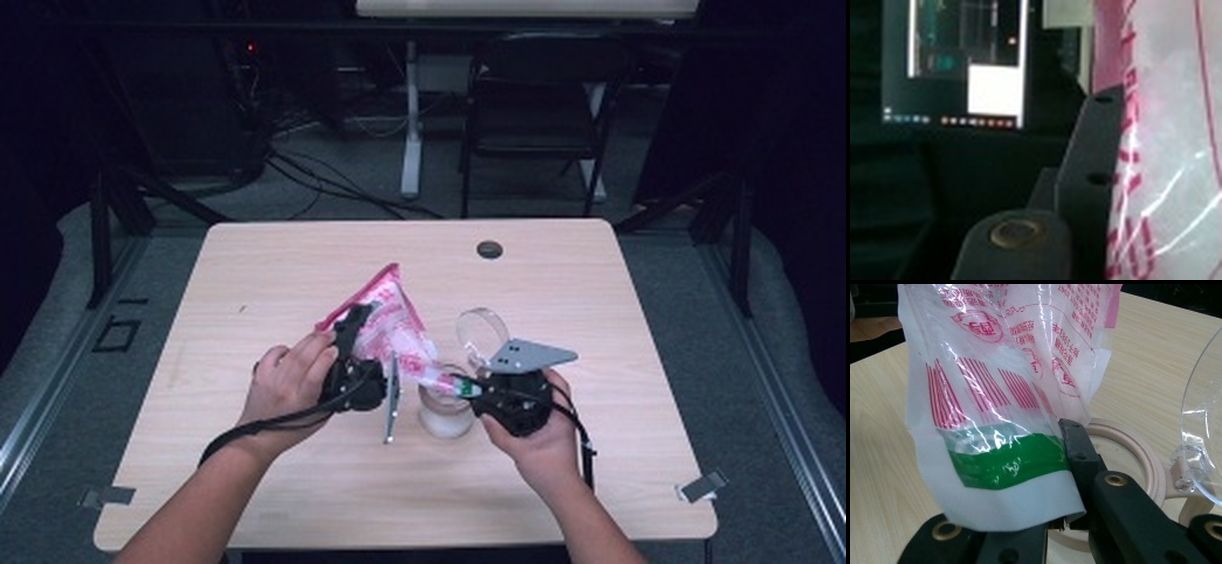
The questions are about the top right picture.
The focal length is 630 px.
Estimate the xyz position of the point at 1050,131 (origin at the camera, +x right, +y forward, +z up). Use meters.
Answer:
(0.053, 2.074, 0.028)

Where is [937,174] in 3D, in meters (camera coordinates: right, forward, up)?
(-0.312, 2.223, -0.116)

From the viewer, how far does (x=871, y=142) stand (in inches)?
95.52

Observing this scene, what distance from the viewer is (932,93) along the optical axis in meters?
2.109

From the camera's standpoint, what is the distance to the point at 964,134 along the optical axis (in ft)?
7.014

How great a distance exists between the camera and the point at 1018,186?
2169 mm

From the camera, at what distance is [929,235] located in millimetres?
2275

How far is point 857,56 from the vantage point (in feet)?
7.804

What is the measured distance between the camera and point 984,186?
7.203 ft

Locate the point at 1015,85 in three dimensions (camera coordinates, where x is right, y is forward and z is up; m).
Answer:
(-0.056, 2.068, 0.175)

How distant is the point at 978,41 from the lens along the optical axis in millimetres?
2057

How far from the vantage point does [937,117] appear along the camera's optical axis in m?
2.121

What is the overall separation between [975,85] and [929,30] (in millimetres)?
217
